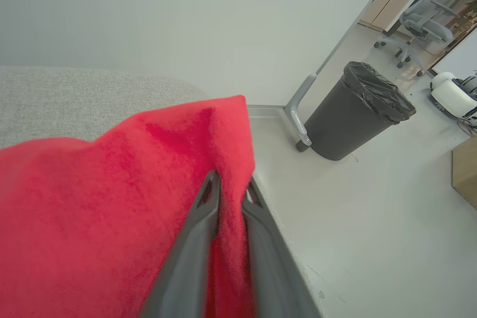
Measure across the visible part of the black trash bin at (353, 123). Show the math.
Physical size ≈ 37.8 cm
Endpoints: (327, 158), (387, 80)
Size in the image = sqrt((387 - 327)^2 + (158 - 80)^2) = 98 px
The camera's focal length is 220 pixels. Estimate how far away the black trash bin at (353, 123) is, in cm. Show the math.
Depth = focal length * physical size / size in the image = 220 * 37.8 / 98 = 84.9 cm
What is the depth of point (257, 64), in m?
0.707
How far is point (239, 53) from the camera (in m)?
0.644
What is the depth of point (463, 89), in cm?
158.0
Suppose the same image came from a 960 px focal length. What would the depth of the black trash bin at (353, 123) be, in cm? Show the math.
Depth = focal length * physical size / size in the image = 960 * 37.8 / 98 = 370.3 cm
